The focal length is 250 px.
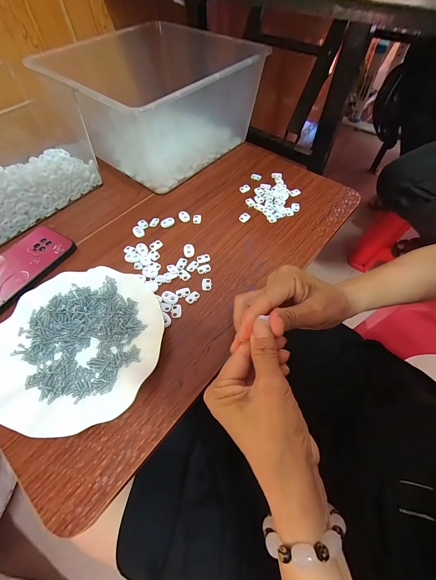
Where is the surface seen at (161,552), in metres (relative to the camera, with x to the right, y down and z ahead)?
(-0.057, 0.269, 0.254)

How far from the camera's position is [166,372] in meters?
0.275

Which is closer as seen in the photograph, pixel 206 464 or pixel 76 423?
pixel 76 423

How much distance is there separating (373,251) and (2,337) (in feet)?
3.458

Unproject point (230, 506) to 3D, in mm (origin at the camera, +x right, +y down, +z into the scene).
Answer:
(15, 261, 298)

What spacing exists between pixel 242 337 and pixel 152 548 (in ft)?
0.801

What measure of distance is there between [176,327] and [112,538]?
0.221 m

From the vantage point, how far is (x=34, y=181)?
367 millimetres

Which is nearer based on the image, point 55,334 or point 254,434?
point 254,434

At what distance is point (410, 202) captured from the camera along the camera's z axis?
22.28 inches

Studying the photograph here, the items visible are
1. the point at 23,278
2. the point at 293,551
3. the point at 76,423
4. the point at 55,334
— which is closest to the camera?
the point at 293,551

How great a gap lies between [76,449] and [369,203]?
3.764 ft

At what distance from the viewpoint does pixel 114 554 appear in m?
0.246

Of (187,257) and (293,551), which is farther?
(187,257)

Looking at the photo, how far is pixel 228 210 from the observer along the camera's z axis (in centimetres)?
41.7

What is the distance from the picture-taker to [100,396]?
0.250 meters

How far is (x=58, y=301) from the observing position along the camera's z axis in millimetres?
308

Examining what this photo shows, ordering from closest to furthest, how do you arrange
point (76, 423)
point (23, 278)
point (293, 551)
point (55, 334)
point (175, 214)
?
point (293, 551), point (76, 423), point (55, 334), point (23, 278), point (175, 214)

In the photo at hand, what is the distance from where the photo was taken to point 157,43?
52.0cm

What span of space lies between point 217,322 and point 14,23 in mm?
619

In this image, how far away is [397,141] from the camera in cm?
131.2

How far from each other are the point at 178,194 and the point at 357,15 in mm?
315

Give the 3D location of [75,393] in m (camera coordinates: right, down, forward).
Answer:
(-0.148, 0.107, 0.258)
